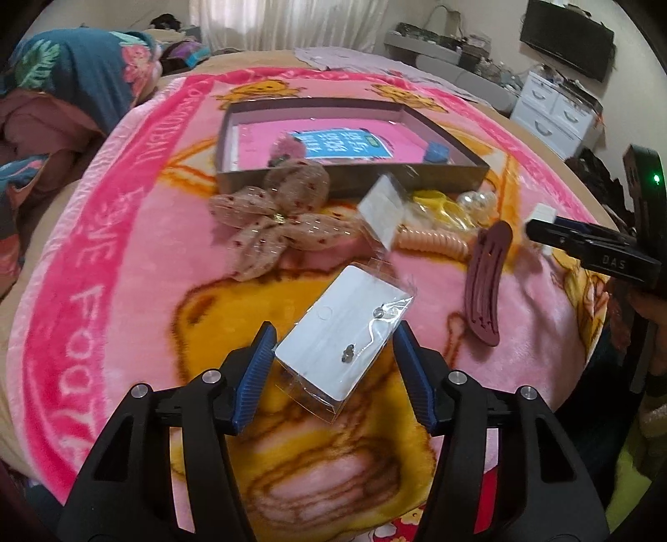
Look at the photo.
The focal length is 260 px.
If a flash went off at the camera, which object would its light reach last, the maroon banana clip or the white earring card at (344, 336)?
Answer: the maroon banana clip
If the image is turned a quarter turn clockwise, does the maroon banana clip end up lower or higher than the white earring card at (344, 336)?
Answer: lower
In standard pixel coordinates, does the white earring card at (344, 336) have a larger x-coordinate than the maroon banana clip?
Answer: no
If a point cloud filter discards everything nearer than a cutoff distance, which of the maroon banana clip or the white earring card at (344, 336) could survive while the other is cut?
Answer: the maroon banana clip
Suppose the picture is drawn on a screen starting at its top row. Which shows up first, the beige spotted bow or the white earring card at (344, 336)?
Answer: the beige spotted bow
If this photo were rotated 180 degrees, which would then sit nearer the bottom edge, the beige spotted bow or the white earring card at (344, 336)?
Answer: the beige spotted bow
